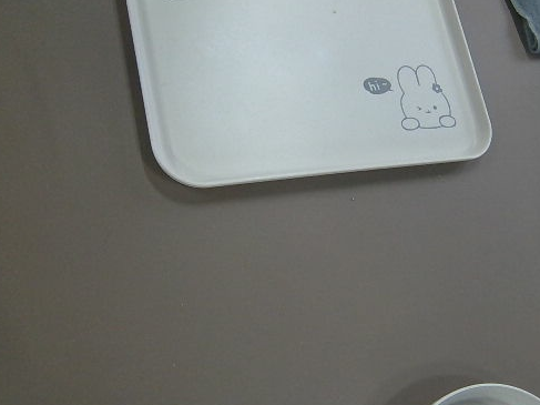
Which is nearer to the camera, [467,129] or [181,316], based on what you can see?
[181,316]

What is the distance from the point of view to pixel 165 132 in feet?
1.262

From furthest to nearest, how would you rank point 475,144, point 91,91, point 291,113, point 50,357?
point 475,144 > point 291,113 > point 91,91 > point 50,357

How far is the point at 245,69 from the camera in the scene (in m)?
0.421

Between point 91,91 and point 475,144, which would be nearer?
point 91,91

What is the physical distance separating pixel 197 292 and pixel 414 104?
25.7cm

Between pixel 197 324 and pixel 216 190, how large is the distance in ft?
0.322

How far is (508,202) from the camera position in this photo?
468mm

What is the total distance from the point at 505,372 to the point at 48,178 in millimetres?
383

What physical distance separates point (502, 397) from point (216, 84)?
0.331 m

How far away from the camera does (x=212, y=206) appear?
1.247ft

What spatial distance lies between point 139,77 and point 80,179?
0.089 m

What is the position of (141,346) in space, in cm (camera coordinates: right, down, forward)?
(-8.4, 9.4, 33.8)

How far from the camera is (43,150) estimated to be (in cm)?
35.6

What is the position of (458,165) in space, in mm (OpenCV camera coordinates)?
(172, -34, 462)

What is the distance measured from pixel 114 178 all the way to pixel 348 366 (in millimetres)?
216

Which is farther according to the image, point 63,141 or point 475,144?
point 475,144

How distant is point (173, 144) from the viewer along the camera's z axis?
15.12 inches

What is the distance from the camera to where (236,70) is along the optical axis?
0.418 m

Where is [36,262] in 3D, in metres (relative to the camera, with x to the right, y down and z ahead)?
(-0.147, 0.038, 0.334)

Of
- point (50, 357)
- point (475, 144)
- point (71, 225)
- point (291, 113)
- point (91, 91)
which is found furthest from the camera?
point (475, 144)

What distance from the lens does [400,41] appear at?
0.480 metres

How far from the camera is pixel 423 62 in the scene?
482mm
